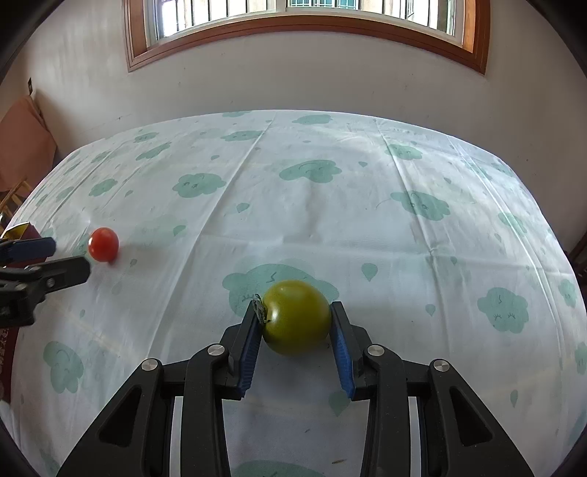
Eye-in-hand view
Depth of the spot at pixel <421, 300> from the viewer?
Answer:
13.0 centimetres
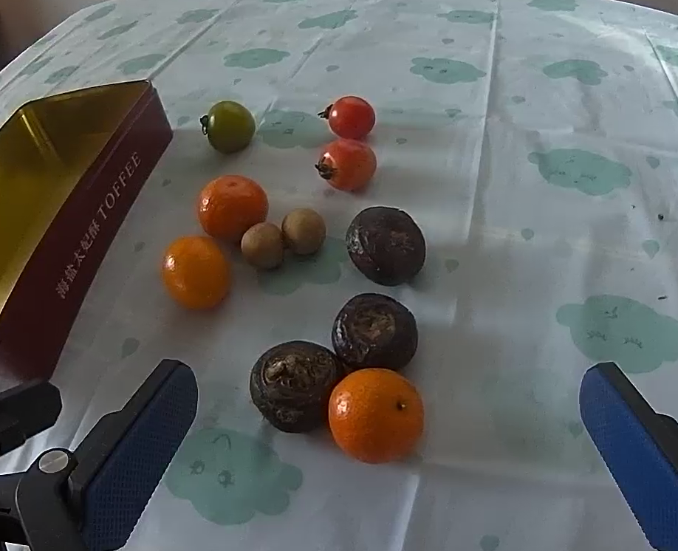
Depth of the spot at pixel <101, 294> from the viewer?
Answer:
25.5 centimetres
